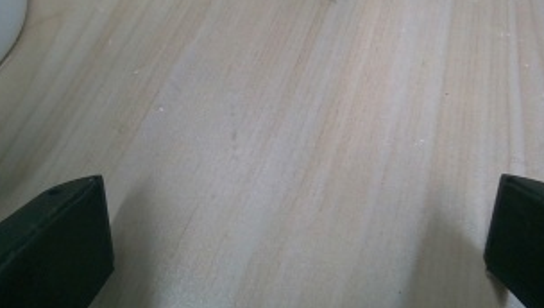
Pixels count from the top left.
**Question:** From this vantage point, how far off is pixel 52,299? [mm] Format: JSON
**Answer:** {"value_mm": 64}

**Question:** From this vantage point, how far off is pixel 457,262? [mm] Format: JSON
**Answer:** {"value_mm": 97}

**Question:** From this vantage point, how far off is pixel 543,65? [mm] Format: JSON
**Answer:** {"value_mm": 128}

**Question:** From this vantage point, how far off is pixel 371,90? [mm] Format: JSON
**Answer:** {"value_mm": 121}

**Question:** From this vantage point, how far off is pixel 136,201? [mm] Format: JSON
**Answer:** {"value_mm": 102}

**Question:** From this vantage point, how far off is pixel 194,174? [mm] Format: JSON
**Answer:** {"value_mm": 106}

**Question:** distance pixel 423,0 and pixel 194,174
[mm] Format: JSON
**Answer:** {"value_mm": 102}

